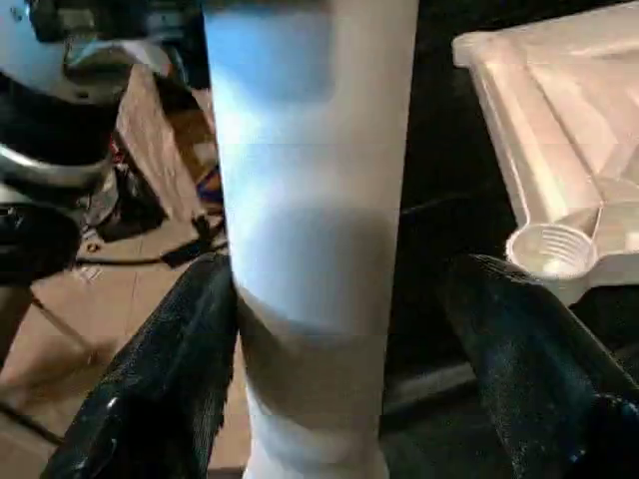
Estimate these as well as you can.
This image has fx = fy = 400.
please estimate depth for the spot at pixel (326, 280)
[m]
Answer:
0.080 m
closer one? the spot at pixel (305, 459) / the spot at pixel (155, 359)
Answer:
the spot at pixel (155, 359)
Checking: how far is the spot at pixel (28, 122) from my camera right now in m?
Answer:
0.218 m
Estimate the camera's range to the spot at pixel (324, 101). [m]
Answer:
0.067 m
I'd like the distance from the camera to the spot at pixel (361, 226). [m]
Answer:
0.077 m
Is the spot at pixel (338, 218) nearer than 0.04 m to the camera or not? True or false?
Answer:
false
